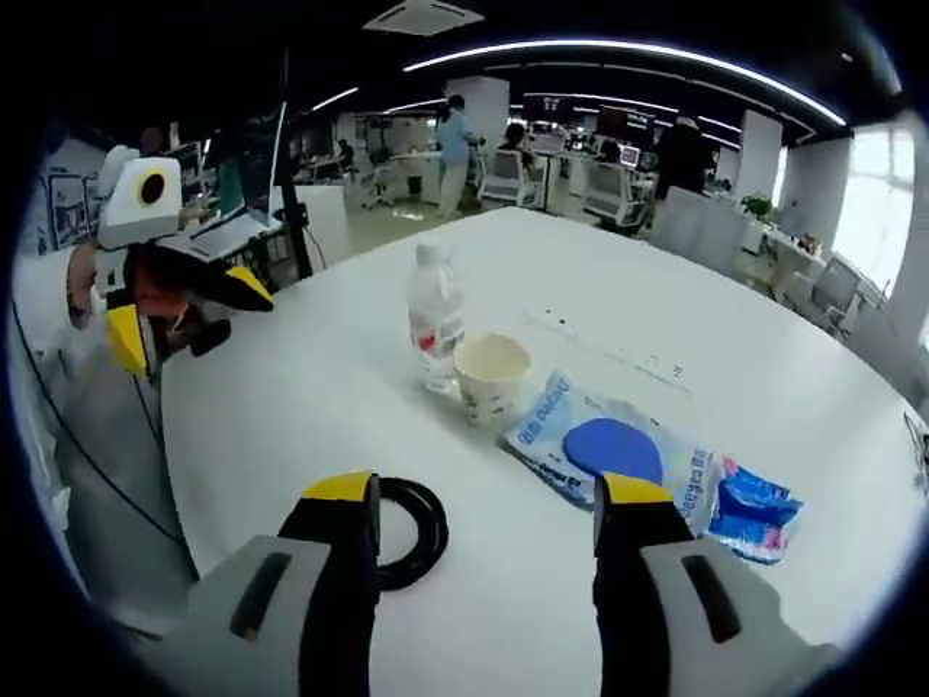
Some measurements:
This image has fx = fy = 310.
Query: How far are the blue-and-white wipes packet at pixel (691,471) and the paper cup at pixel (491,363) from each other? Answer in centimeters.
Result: 23.6
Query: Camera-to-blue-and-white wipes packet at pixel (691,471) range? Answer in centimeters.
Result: 23.3
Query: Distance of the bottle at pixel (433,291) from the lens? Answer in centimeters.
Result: 27.5
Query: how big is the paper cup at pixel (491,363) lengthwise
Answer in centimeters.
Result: 8.8
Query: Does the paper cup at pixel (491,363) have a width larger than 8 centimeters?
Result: No.
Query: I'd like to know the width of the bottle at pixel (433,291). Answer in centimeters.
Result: 5.1
